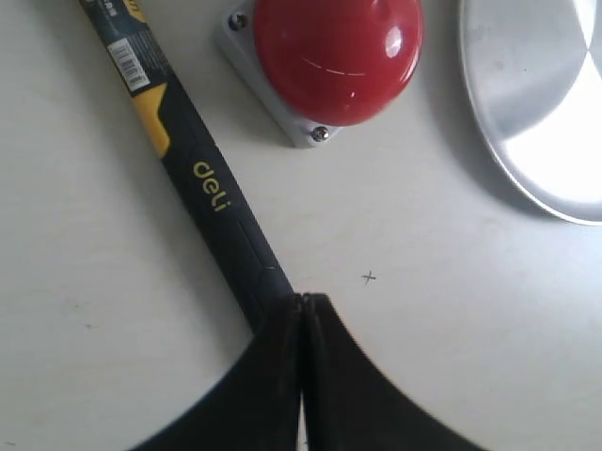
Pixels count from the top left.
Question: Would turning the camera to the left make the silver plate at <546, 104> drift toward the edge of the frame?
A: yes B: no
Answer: A

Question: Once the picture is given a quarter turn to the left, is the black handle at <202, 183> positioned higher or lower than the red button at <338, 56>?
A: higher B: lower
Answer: B

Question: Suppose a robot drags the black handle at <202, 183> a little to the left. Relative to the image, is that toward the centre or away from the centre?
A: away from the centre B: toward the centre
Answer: A

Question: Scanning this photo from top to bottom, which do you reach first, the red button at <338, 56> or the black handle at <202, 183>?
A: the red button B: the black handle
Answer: A

